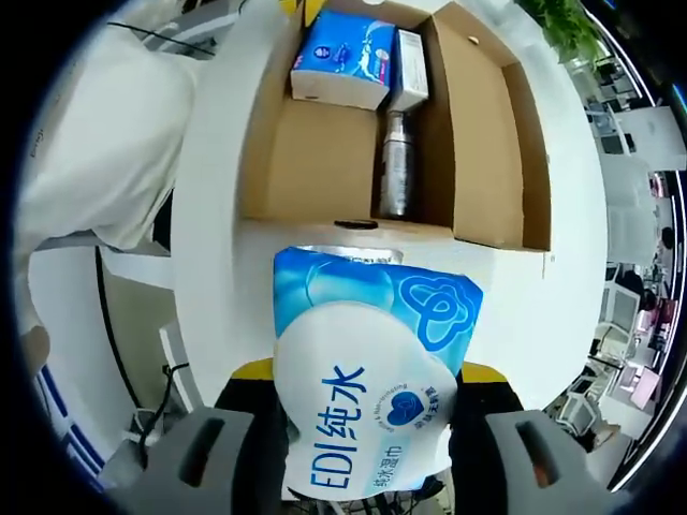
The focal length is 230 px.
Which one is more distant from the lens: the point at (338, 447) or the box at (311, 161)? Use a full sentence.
Between the point at (338, 447) and the box at (311, 161), the more distant from the lens is the box at (311, 161).
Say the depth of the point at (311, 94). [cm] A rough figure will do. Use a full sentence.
The z-distance from the camera to the point at (311, 94) is 19 cm.
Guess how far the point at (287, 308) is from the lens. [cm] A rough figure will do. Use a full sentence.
The distance between the lens and the point at (287, 308) is 8 cm.
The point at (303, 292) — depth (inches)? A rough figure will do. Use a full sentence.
In camera coordinates, the point at (303, 292) has a depth of 3 in.
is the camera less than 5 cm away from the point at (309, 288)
No
